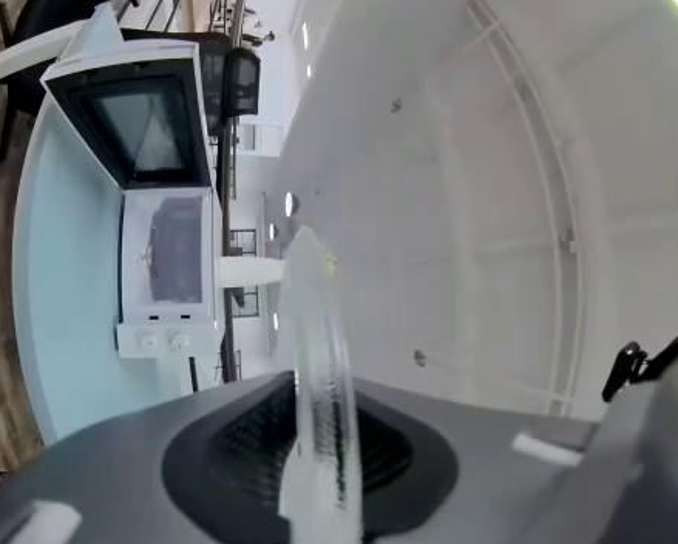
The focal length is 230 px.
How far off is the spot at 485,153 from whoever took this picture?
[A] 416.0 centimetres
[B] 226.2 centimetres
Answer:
B
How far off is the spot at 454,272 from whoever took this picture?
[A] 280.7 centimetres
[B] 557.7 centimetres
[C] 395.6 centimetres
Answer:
A
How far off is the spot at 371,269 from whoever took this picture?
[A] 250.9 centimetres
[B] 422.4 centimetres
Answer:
B
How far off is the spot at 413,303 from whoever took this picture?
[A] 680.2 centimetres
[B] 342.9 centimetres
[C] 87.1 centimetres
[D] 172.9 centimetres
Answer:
B
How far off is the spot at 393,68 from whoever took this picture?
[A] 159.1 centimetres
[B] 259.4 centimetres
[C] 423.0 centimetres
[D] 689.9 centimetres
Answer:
B
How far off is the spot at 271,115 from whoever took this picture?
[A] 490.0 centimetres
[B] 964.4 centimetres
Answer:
A
